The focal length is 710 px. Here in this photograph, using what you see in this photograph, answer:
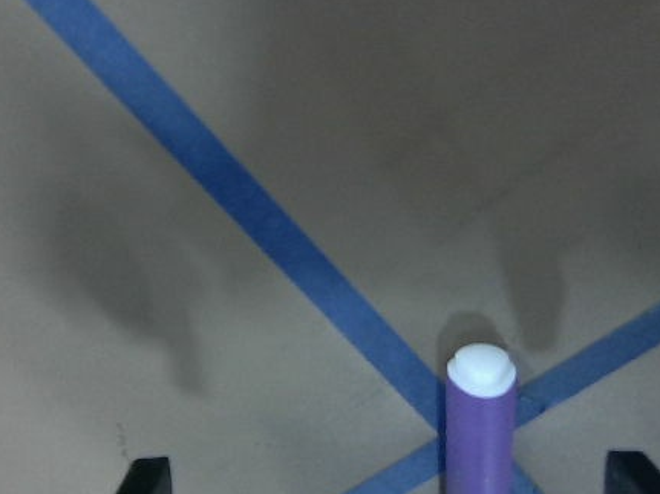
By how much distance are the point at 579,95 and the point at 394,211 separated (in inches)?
1.75

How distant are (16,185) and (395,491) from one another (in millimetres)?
119

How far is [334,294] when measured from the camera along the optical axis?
16.2cm

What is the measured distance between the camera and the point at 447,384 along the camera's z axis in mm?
163

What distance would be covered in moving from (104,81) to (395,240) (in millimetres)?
69

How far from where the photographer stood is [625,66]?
0.139 m

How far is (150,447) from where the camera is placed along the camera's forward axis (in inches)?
7.15

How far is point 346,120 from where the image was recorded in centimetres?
14.5

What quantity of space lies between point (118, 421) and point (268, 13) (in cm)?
10.6

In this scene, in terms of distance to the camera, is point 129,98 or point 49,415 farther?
point 49,415

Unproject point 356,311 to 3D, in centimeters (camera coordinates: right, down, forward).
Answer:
(0.6, 1.5, 16.4)

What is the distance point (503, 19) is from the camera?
0.445ft

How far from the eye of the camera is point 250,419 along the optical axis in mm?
177

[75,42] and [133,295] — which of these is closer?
[75,42]

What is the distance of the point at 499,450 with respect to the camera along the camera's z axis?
6.45 inches

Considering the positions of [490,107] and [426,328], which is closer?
[490,107]

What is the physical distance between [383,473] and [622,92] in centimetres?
10.8

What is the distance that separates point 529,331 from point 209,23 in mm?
98

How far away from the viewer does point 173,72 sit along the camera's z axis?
141mm

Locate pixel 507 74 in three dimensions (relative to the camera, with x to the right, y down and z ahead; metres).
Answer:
(0.035, -0.035, 0.140)

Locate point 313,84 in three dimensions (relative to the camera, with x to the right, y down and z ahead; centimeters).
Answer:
(-0.3, -3.3, 14.2)
